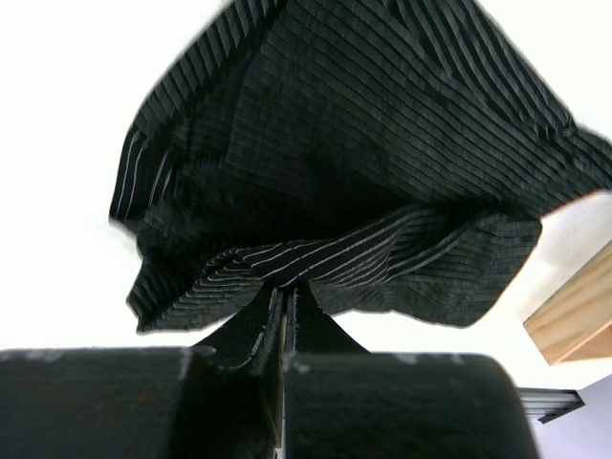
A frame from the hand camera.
Camera distance of the spot at pixel (395, 82) (m)? Just the number. 0.18
The spot at pixel (586, 81) is less than 0.3 m from camera, true? Yes.
Pick the nearer of the spot at pixel (96, 171) and the spot at pixel (15, 266). spot at pixel (96, 171)
What's the distance from my viewpoint to the spot at pixel (405, 111) (m)? Just the number. 0.19
Guess how far the spot at pixel (182, 284) is from the lens. [m] Just the number. 0.21
Please tell me the depth of the spot at pixel (105, 140) as seen from the camera. [m] Just the number. 0.17
Using depth, how far is the spot at pixel (586, 81) from the spot at pixel (15, 266) (m)? Just the number. 0.34
